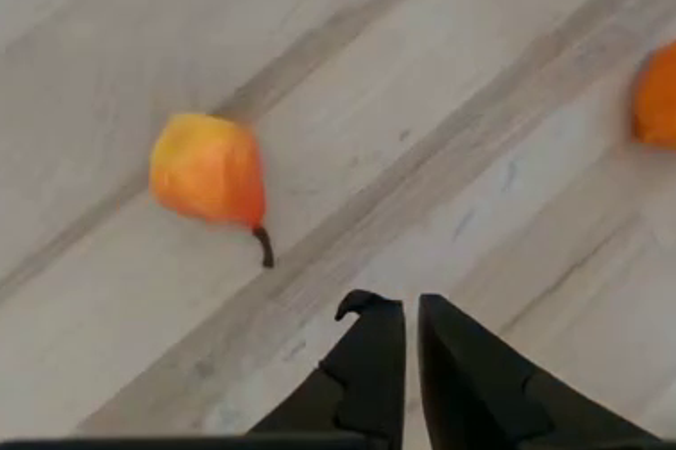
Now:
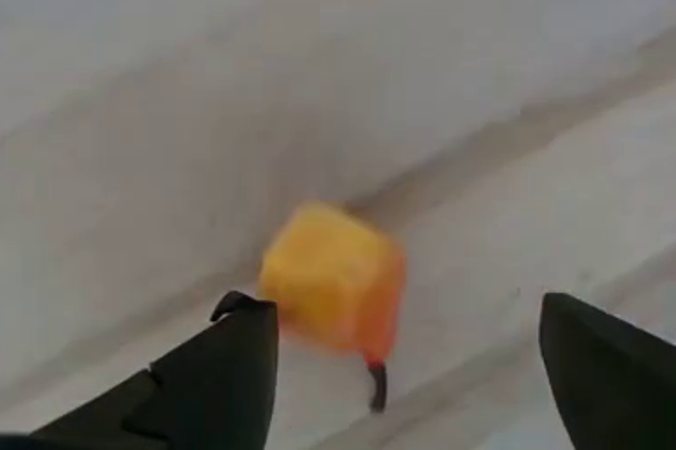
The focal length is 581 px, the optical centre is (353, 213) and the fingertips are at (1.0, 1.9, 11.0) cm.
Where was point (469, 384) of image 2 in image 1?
[335, 235]
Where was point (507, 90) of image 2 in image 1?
[312, 5]
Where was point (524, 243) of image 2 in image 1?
[353, 119]
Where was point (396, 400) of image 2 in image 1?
[282, 257]
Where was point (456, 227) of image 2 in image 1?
[298, 115]
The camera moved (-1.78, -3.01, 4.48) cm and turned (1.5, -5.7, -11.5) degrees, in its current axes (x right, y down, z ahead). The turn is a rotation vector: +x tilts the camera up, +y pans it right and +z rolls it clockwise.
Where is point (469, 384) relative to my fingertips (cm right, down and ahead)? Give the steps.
Same point in image 1: (335, 235)
Lens distortion: small
With the camera's turn undone = (335, 235) rotated by (-1.5, 5.7, 11.5) degrees = (387, 252)
Shift in y = 252 - 384 = -132 px
Pixels from centre = 252 - 213 = 39 px
Depth = (focal length × move down - pixels from centre × move ahead) / shift = (581 × (-3.01) - 39 × 4.48) / (-132) = (-1748.81 - 174.72) / (-132) = -1923.53 / (-132) = 14.6 cm
Right of the camera = (x - centre x) × depth / focal length = (469 - 353) × 14.6 / 581 = 2.9 cm
Down from the camera = (y - centre y) × depth / focal length = (384 - 213) × 14.6 / 581 = 4.3 cm
From the fingertips = (right, down, depth) - fingertips = (2.9, 4.3, 14.6) - (1.0, 1.9, 11.0) = (1.9, 2.4, 3.6) cm
Is that point where the fingertips would close? no
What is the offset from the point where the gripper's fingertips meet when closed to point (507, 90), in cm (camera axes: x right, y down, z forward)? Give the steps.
Same point in image 1: (312, 5)
Lens distortion: small
With the camera's turn undone = (312, 5) rotated by (-1.5, 5.7, 11.5) degrees = (410, 23)
Shift in x = 410 - 507 = -97 px
Pixels from centre = 410 - 353 = 57 px
Depth = (focal length × move right - pixels from centre × move ahead) / shift = (581 × (-1.78) - 57 × 4.48) / (-97) = (-1034.18 - 255.36) / (-97) = -1289.54 / (-97) = 13.3 cm
Right of the camera = (x - centre x) × depth / focal length = (507 - 353) × 13.3 / 581 = 3.5 cm
Down from the camera = (y - centre y) × depth / focal length = (90 - 213) × 13.3 / 581 = -2.8 cm
From the fingertips = (right, down, depth) - fingertips = (3.5, -2.8, 13.3) - (1.0, 1.9, 11.0) = (2.5, -4.7, 2.3) cm
Is that point where the fingertips would close? no
